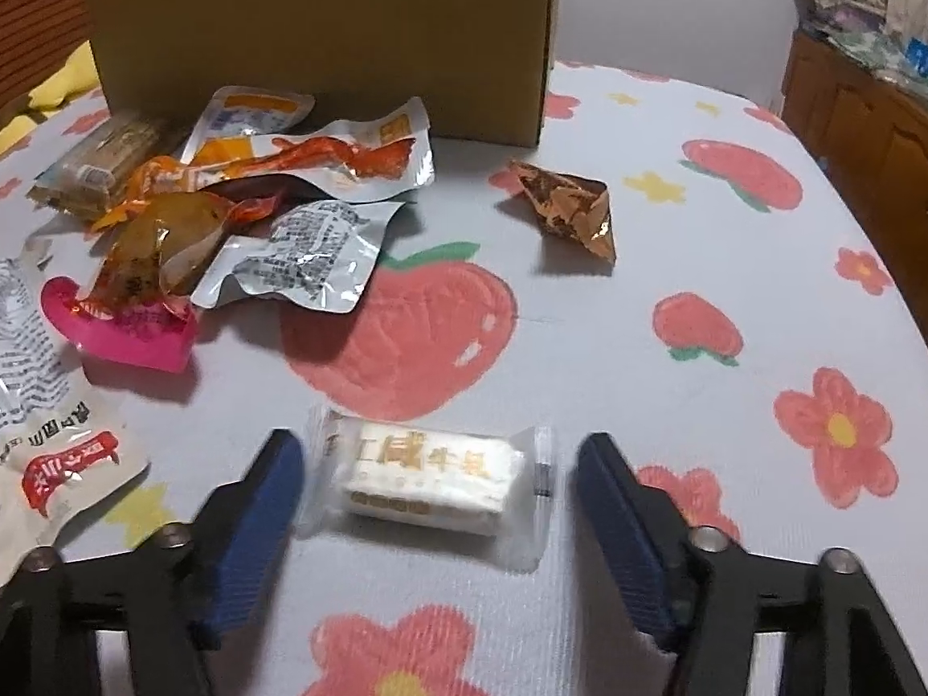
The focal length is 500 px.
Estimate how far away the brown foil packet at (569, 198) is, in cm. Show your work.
Physical size ≈ 2.5 cm
Edges: (552, 234), (581, 176)
Size in the image = √((581 - 552)² + (234 - 176)²) = 65 px
Distance = focal length · physical size / size in the image = 500 · 2.5 / 65 = 19.2 cm
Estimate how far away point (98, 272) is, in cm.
14.0
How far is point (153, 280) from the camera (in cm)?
14.0
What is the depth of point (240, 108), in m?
0.243
